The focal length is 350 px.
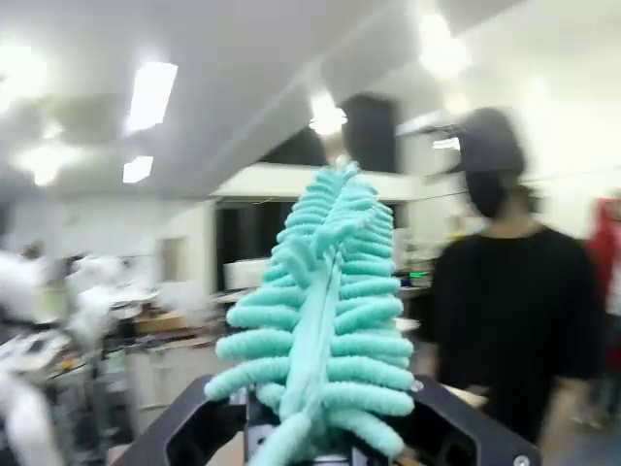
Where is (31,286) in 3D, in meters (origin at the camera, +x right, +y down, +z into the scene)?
(-0.674, 0.106, 0.647)

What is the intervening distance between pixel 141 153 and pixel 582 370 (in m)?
3.692

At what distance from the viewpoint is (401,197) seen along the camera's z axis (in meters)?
7.042

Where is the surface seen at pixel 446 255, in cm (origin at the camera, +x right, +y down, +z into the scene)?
(33.6, 3.2, 81.8)

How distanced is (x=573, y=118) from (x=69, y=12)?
568.9cm

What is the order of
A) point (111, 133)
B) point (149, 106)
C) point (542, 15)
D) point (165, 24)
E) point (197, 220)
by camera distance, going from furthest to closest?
point (197, 220) → point (542, 15) → point (111, 133) → point (149, 106) → point (165, 24)

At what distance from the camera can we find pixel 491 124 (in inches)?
26.85

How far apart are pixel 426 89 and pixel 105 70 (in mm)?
5878

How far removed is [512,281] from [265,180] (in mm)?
5952

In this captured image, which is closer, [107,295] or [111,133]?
[107,295]

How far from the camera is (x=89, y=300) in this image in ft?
5.988

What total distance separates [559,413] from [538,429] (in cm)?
6.3

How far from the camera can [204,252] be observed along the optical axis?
21.016 ft

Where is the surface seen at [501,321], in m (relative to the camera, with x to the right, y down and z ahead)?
(0.387, 0.160, 0.625)

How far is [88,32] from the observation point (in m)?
1.400

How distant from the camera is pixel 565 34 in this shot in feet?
11.195

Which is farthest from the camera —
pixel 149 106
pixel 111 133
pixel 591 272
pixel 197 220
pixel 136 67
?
pixel 197 220

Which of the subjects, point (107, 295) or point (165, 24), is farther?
point (107, 295)

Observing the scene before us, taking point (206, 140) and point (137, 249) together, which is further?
point (137, 249)

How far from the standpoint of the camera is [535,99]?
4.238 meters

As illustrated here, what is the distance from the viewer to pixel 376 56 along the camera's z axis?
1.778 meters

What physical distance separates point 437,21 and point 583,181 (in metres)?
4.099

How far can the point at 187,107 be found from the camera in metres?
2.349
